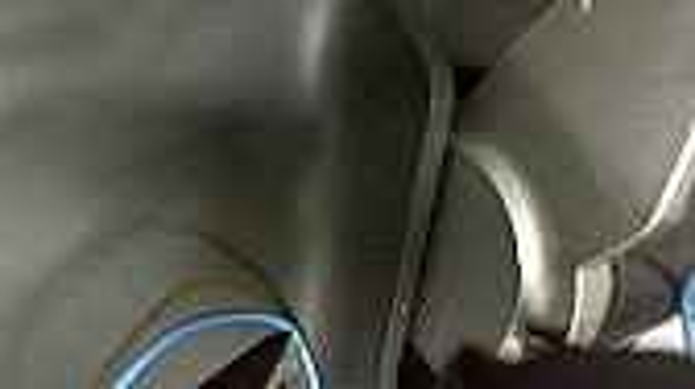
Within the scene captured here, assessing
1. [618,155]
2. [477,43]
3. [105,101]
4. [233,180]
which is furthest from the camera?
[477,43]

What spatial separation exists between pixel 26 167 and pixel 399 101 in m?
0.13

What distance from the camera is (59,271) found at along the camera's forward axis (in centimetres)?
13.3

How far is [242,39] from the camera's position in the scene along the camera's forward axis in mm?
138

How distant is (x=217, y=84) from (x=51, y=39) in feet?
0.16

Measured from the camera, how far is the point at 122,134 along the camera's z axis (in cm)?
13.0

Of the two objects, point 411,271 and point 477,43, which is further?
point 477,43

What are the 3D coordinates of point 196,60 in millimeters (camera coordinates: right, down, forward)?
(-53, -52, 134)

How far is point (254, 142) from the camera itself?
0.15 metres

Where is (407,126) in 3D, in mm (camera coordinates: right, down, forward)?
(25, -30, 141)

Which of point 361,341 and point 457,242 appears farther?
point 361,341

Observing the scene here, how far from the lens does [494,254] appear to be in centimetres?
13.1

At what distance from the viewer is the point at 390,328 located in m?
0.17

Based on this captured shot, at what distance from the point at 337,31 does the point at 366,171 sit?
0.188ft

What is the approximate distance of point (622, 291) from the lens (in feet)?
0.40

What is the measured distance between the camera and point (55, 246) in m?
0.13

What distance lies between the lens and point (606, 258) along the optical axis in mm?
109

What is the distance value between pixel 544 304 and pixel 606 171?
0.153 feet

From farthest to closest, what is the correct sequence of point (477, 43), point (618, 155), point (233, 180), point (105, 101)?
point (477, 43), point (233, 180), point (105, 101), point (618, 155)

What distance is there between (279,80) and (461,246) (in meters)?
0.10

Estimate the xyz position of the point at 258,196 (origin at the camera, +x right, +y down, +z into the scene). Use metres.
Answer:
(-0.036, -0.003, 0.159)

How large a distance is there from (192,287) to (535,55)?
0.515ft

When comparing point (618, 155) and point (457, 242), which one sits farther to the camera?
point (457, 242)
